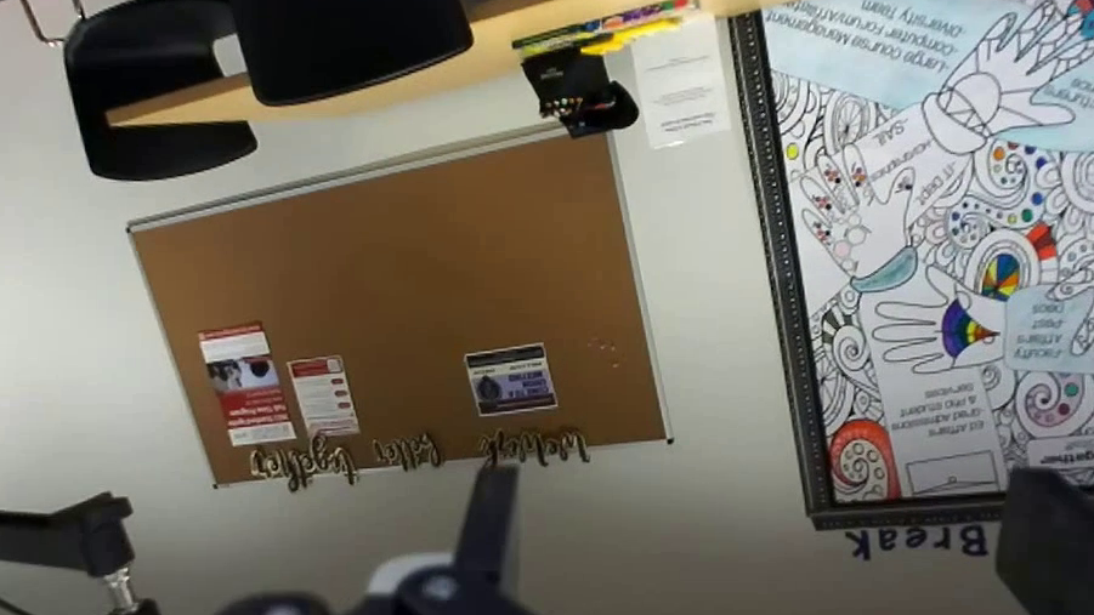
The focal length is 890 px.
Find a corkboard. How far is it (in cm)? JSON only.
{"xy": [402, 286], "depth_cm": 308.0}
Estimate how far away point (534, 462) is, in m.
3.133
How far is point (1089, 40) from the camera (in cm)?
226.3
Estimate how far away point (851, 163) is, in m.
2.516
